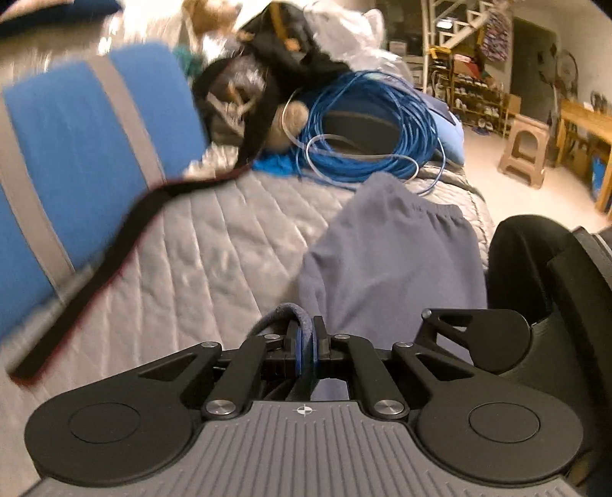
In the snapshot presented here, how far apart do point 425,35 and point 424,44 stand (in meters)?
0.169

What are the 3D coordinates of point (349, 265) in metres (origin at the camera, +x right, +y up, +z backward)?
(0.043, -0.008, -0.275)

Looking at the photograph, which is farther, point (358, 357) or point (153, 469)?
point (358, 357)

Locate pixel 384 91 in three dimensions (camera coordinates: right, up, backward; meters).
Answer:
(0.181, 0.371, -0.546)

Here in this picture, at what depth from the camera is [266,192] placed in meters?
0.493

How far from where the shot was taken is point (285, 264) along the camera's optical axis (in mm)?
337

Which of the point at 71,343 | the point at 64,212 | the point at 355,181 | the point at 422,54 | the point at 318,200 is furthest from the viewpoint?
the point at 422,54

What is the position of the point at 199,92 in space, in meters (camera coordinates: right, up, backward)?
(-0.222, 0.348, -0.501)

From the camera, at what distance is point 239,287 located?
0.310 m

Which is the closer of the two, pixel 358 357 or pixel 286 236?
pixel 358 357

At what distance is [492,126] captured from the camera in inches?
107.78

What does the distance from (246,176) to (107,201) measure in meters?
0.276

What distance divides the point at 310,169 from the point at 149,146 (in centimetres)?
31.3

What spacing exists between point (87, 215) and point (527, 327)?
19.67 inches

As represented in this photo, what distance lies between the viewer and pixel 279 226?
400 mm

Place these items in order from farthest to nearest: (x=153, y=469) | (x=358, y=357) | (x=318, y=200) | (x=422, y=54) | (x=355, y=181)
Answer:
1. (x=422, y=54)
2. (x=355, y=181)
3. (x=318, y=200)
4. (x=358, y=357)
5. (x=153, y=469)

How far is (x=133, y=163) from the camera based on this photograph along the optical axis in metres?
0.394

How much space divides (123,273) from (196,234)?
11.8cm

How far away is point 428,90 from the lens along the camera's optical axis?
9.705 ft

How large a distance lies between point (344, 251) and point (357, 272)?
2.6 cm

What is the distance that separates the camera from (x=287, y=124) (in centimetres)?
55.8

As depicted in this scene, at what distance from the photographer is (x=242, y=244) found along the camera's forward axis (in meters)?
0.370

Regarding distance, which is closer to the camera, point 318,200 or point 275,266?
point 275,266
